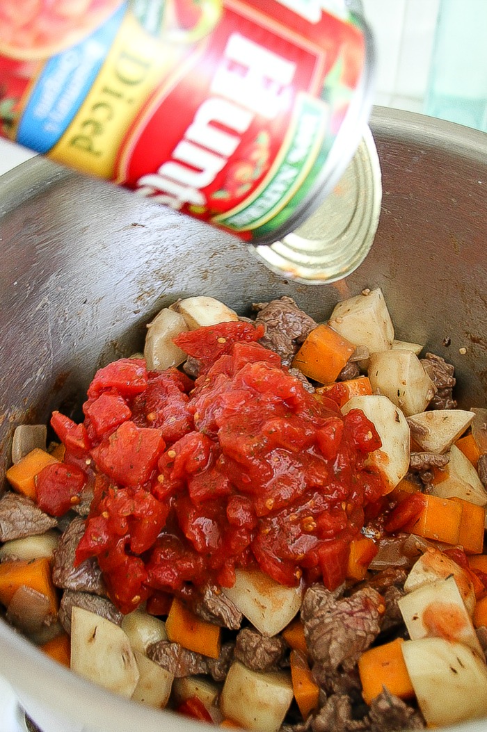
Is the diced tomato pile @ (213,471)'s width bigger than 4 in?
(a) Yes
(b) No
(a) Yes
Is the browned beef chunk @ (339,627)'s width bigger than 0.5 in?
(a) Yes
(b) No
(a) Yes
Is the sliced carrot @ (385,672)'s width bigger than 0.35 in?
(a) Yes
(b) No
(a) Yes
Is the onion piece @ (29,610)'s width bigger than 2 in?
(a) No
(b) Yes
(a) No
